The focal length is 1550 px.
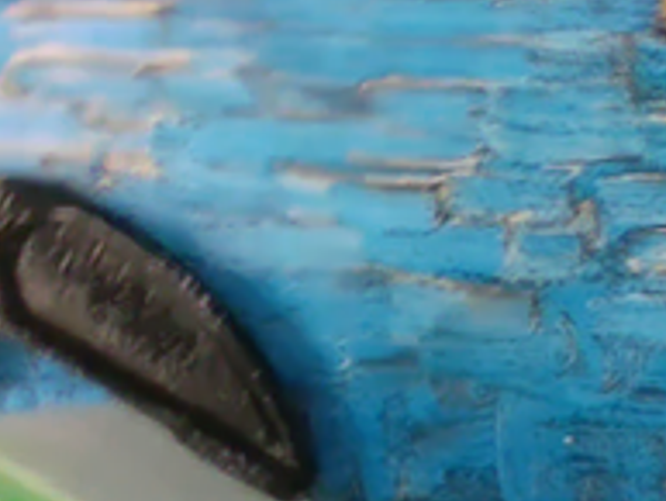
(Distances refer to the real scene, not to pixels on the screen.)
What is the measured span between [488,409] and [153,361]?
89mm

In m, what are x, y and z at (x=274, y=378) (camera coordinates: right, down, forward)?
(-0.015, 0.034, 0.419)

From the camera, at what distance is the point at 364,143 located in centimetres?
42.7

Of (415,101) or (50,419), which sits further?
(415,101)

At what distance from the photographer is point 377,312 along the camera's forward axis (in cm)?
42.6

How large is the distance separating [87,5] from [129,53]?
17mm

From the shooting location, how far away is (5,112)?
0.441 meters

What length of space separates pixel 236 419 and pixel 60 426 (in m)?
0.064

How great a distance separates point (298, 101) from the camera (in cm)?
42.9

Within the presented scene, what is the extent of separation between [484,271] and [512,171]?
2.8 cm

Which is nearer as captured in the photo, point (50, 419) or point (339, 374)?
point (50, 419)

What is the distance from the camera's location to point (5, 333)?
43.1 centimetres

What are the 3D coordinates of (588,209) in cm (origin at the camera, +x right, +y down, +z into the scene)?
(6.8, -1.1, 41.7)

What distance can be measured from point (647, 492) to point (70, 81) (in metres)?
0.191

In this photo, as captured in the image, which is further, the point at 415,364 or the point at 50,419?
the point at 415,364

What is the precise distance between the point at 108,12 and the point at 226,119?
0.138 feet

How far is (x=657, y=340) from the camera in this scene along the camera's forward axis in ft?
1.357

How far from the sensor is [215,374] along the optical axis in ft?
1.375

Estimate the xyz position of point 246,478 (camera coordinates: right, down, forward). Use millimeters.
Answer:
(-22, 59, 409)

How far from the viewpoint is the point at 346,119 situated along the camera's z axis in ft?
1.402

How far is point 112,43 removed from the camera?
436 millimetres
